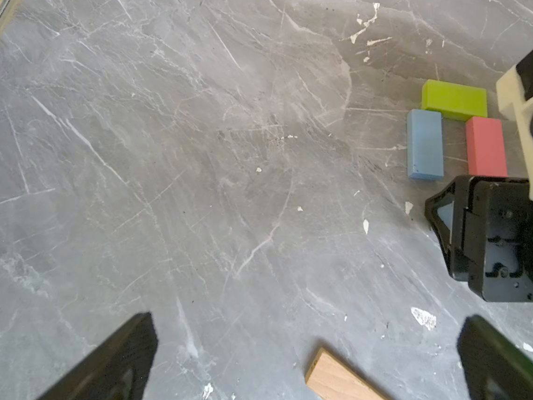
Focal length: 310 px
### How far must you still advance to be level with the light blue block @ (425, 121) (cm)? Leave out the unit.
21.6

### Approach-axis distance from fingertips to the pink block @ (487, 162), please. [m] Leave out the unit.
0.191

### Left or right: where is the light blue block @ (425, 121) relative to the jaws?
right

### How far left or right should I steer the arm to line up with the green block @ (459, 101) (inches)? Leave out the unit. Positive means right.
+6.1

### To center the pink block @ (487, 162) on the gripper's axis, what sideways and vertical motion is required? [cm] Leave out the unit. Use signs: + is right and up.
[+17.1, -4.7]

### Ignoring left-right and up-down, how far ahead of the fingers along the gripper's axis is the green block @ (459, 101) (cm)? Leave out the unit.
23.3

